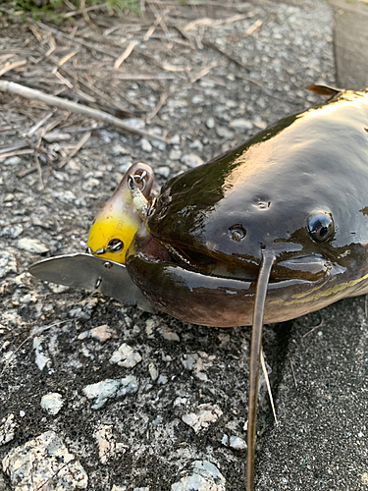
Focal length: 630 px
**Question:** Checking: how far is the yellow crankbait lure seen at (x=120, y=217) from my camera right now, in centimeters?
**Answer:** Depth: 26.2 cm.

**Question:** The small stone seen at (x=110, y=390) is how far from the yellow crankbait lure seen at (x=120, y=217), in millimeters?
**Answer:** About 70 mm, straight-line.

